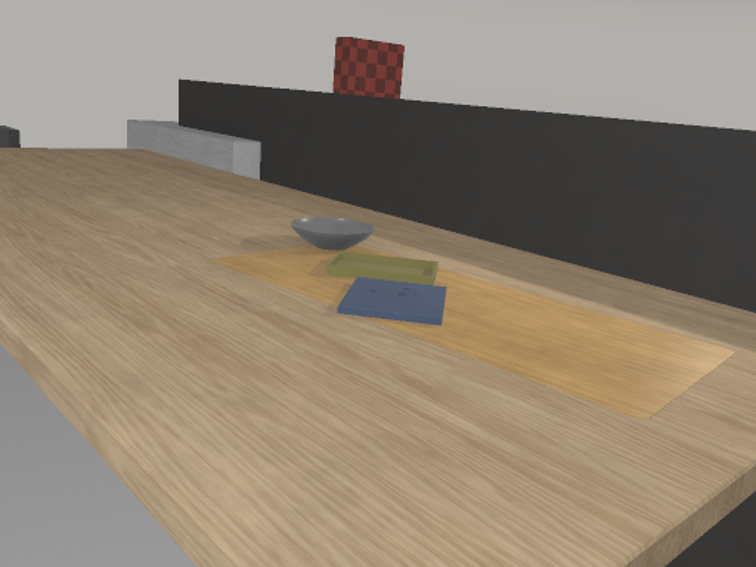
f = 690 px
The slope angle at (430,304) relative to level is 0°.
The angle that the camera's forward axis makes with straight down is 75°.
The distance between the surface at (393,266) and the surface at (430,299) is 16.2 centimeters.
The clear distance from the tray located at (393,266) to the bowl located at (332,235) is 2.4 centimeters.
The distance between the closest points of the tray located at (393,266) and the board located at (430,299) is 2.2 centimeters.
